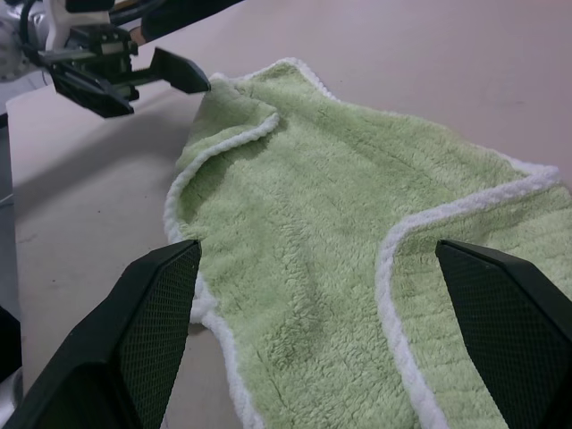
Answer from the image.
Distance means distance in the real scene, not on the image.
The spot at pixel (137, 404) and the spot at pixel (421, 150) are 23.6 centimeters apart.
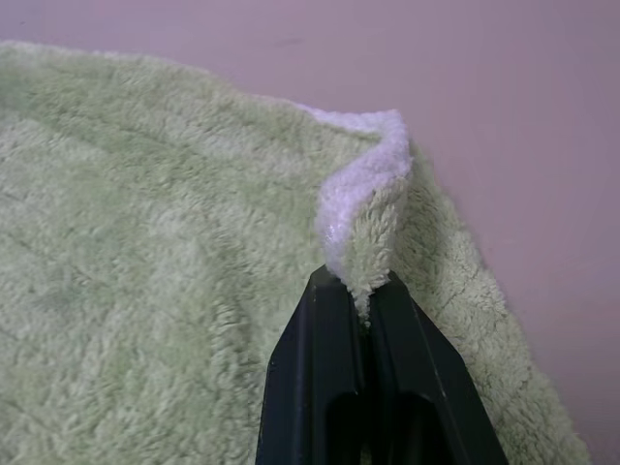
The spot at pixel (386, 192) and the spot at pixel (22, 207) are 9.8 centimeters apart.
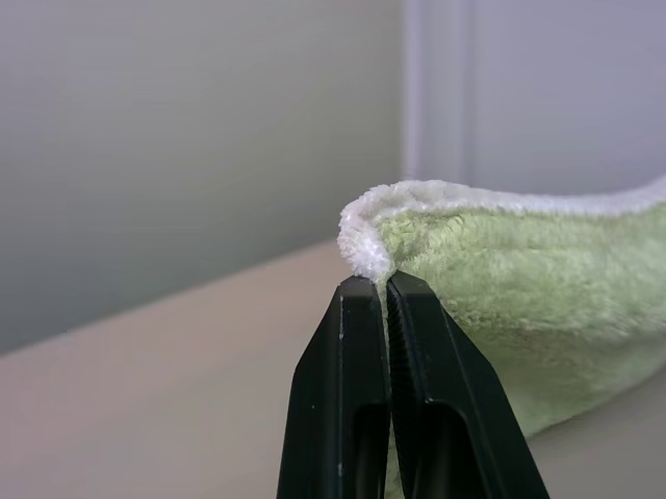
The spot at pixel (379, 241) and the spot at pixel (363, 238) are 0.4 centimeters apart.
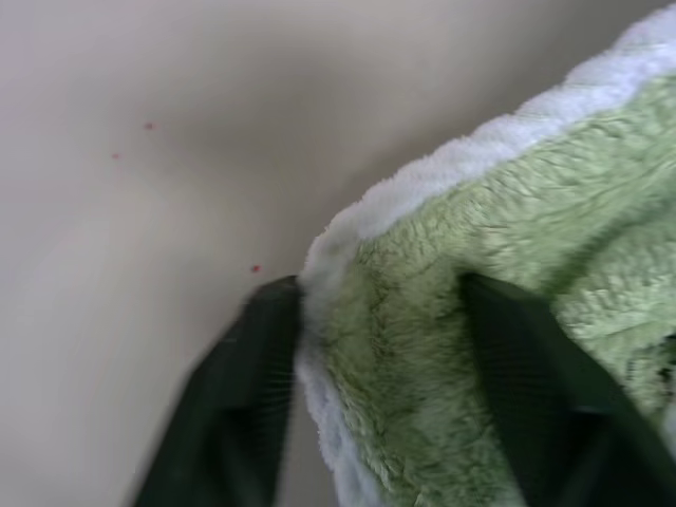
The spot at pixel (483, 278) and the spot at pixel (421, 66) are 7.1 centimeters apart.
